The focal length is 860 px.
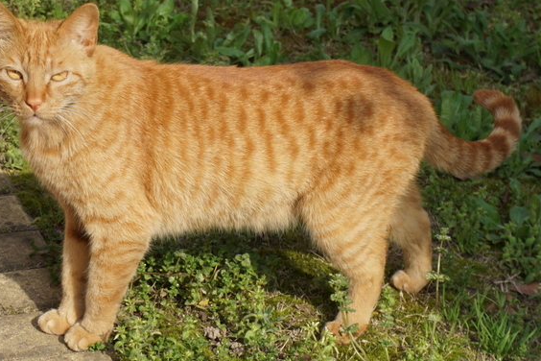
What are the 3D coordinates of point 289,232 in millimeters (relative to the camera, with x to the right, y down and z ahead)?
(91, 258, 4314)

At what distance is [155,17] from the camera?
517 cm

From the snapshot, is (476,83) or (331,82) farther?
(476,83)

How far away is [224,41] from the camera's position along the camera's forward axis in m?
5.16

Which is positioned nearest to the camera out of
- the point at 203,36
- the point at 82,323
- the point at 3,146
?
the point at 82,323

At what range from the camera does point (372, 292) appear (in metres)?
3.78

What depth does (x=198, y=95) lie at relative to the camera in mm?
3623

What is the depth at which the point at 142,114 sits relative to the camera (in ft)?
11.6

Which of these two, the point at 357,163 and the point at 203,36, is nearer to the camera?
the point at 357,163

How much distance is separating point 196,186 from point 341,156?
614 mm

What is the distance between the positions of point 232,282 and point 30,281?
2.86 feet

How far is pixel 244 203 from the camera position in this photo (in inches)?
143

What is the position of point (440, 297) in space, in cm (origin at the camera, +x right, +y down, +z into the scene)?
(78, 53, 404)

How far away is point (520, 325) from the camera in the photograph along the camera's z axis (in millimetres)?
3825

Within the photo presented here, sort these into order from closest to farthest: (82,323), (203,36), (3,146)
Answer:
(82,323)
(3,146)
(203,36)

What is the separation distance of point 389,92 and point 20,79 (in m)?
1.52

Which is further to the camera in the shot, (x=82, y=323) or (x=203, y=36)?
(x=203, y=36)

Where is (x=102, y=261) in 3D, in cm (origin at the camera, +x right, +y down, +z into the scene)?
(-66, 32, 339)

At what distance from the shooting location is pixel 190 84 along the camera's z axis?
3.64m

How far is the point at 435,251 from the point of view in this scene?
4.30m

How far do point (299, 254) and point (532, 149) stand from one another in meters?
1.64

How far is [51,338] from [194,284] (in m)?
0.66

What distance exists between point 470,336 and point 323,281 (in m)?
0.68
